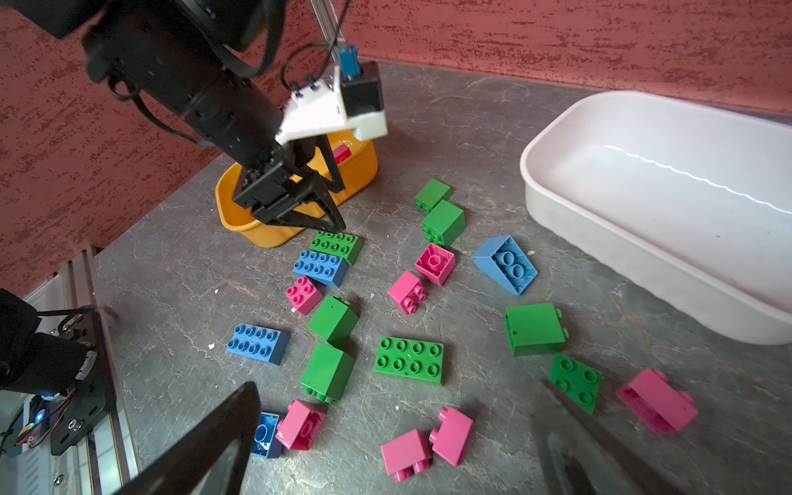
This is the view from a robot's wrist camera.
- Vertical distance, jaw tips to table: 0.18 m
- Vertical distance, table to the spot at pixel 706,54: 0.04 m
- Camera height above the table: 0.28 m
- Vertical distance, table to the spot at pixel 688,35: 0.05 m
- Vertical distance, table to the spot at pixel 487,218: 0.00 m
